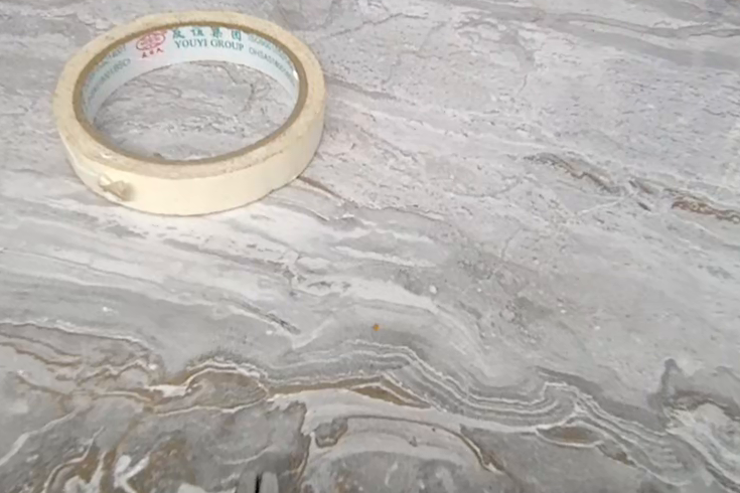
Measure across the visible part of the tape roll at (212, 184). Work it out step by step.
Physical span ≈ 9.3 cm
Edge pixels: (54, 112), (324, 112)
Span in the image = 324 - 54 = 270 px
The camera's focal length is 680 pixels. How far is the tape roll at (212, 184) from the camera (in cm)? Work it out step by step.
Depth = focal length × physical span / span in the image = 680 × 9.3 / 270 = 23.4 cm
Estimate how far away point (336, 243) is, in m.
0.222
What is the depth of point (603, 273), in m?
0.221
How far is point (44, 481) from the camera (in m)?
0.165
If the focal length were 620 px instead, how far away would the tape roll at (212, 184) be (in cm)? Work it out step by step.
Depth = focal length × physical span / span in the image = 620 × 9.3 / 270 = 21.4 cm
